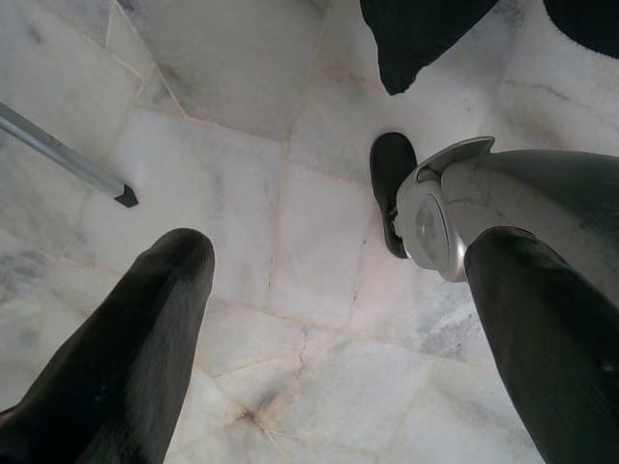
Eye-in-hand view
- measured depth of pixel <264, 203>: 61.0 cm.
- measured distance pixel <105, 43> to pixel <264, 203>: 33.5 cm.
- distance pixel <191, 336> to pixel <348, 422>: 69.1 cm.
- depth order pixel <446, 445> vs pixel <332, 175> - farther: Pixel <446, 445>.
